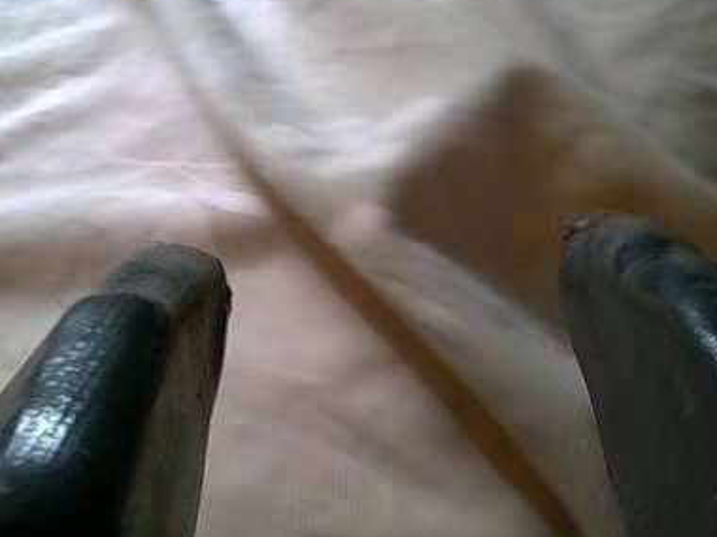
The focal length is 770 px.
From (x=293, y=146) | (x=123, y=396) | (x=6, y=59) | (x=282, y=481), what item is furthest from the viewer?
(x=6, y=59)

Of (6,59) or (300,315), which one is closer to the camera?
(300,315)

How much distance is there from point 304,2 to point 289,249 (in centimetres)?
9.2

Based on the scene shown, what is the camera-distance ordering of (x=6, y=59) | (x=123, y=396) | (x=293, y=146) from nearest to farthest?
1. (x=123, y=396)
2. (x=293, y=146)
3. (x=6, y=59)

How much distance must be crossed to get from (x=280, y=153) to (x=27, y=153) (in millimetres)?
89

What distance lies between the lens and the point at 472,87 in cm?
18.3

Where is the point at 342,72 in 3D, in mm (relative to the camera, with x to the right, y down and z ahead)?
(-4, -51, 204)

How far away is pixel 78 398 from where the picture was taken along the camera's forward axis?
0.061m

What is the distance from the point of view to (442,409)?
155 mm

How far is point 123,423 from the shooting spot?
61mm

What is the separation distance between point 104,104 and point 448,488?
0.156 m

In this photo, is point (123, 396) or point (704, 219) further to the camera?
point (704, 219)

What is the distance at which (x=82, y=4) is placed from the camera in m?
0.266

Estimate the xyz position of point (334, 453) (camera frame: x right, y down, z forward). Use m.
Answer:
(-0.005, 0.038, 0.153)

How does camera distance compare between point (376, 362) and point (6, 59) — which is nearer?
point (376, 362)

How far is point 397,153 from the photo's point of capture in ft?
0.563

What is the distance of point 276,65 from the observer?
0.215 meters

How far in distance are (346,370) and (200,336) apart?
0.078 m

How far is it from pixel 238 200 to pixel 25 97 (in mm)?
101

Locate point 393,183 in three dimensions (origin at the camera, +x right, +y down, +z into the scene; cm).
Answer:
(0.8, -1.8, 16.8)

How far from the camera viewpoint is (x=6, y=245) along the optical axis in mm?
211

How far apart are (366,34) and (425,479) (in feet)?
0.408

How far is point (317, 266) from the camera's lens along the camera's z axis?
6.85 inches
